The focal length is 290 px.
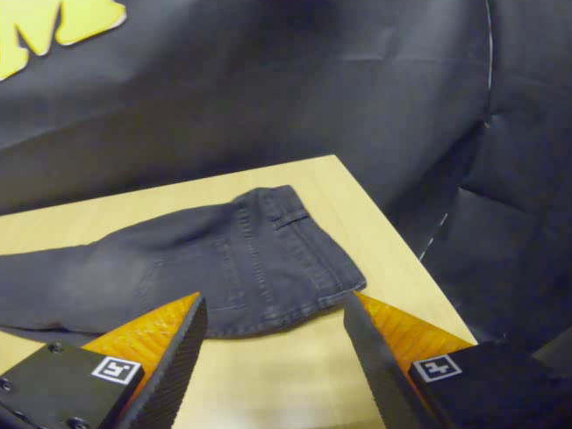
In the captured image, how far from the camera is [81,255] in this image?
0.30 m

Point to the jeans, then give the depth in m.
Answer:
(167, 268), 0.307 m

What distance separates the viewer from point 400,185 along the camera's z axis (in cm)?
57.3

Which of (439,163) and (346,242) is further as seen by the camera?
(439,163)

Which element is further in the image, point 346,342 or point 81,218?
point 81,218

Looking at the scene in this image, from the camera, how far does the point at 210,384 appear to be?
7.74 inches

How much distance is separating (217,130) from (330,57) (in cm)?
25.4

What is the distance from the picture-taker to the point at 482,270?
64.3cm

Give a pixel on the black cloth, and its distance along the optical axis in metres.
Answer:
[325, 81], 0.449 metres

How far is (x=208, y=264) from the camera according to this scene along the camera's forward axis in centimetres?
31.6

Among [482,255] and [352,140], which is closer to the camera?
[352,140]

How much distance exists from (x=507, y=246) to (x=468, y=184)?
216 mm

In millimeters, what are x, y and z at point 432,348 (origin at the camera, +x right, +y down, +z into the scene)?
(55, 60, 86)

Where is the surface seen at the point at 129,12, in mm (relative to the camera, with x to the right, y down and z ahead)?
(-255, -362, 287)

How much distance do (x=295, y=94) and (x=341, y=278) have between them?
364 mm

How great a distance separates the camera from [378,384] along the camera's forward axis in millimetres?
86

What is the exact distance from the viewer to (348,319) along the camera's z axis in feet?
0.46

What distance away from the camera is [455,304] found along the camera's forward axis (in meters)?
0.76

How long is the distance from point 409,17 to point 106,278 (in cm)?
69.6
